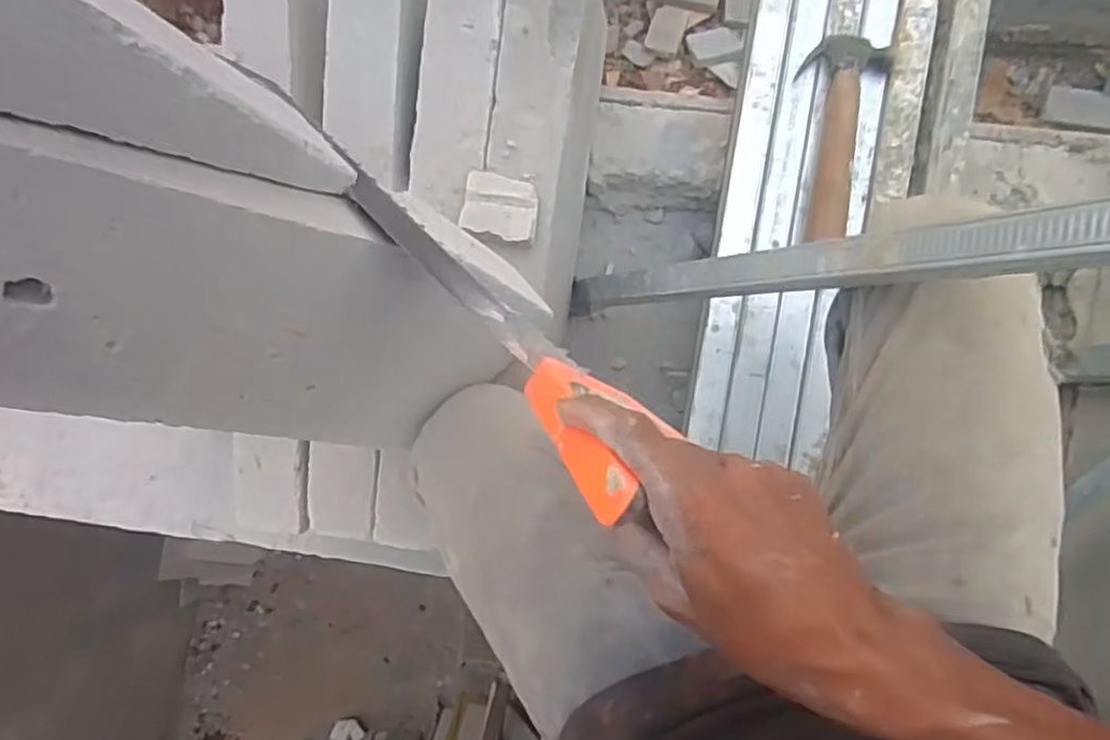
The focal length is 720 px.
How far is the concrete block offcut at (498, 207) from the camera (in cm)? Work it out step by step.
Edge pixels: (462, 200), (538, 217)
True size ≈ 7.5 cm
Size in pixels = √((538 − 462)² + (217 − 200)²) = 78 px
Depth = focal length × true size ÷ size in pixels = 720 × 7.5 ÷ 78 = 69.2 cm
